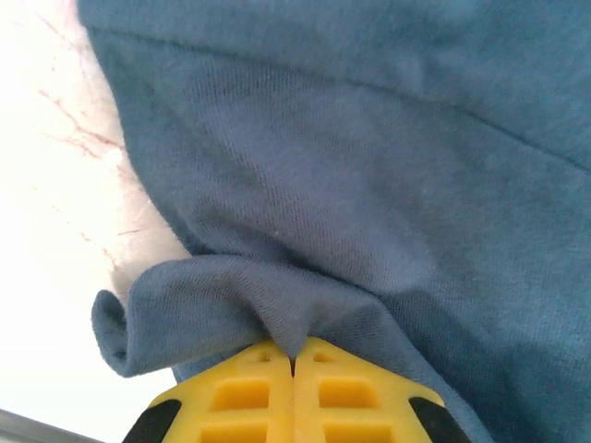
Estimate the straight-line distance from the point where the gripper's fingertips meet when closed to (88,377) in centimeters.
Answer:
5.7

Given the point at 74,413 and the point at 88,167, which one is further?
the point at 74,413

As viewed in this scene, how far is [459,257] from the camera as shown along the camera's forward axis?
0.263 feet

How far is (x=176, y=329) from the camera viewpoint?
0.08 m

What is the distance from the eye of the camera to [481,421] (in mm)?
95

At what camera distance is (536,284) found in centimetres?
8.0

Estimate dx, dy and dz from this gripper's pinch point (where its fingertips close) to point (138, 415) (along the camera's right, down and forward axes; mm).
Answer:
(-46, 22, 14)

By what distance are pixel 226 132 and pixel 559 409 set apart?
0.10m

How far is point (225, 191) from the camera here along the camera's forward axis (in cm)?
7.2

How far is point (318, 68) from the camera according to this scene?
0.07 m

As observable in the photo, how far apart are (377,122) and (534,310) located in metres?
0.06

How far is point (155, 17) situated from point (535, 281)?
9.3 cm

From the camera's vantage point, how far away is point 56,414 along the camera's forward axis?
0.345ft

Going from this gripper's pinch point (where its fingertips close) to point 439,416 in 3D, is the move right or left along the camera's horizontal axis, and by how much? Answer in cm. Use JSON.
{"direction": "right", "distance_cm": 2.3}

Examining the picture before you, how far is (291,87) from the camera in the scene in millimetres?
67

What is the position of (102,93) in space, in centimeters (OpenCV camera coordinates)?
(-3.5, -2.4, 6.7)

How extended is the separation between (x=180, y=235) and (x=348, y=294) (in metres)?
0.04

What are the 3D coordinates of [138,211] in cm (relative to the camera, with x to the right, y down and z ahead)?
(-3.3, -0.2, 7.8)

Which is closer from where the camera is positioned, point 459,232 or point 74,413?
point 459,232

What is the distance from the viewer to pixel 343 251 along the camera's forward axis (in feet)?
0.25

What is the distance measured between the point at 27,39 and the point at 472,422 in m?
0.13

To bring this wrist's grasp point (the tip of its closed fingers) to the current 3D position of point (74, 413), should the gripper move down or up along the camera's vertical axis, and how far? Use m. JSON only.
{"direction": "down", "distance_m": 0.021}

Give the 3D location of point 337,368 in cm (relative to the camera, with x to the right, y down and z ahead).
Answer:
(1.0, 3.0, 7.3)

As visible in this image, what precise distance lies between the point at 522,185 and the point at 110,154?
0.08 meters

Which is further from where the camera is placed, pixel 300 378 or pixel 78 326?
pixel 78 326
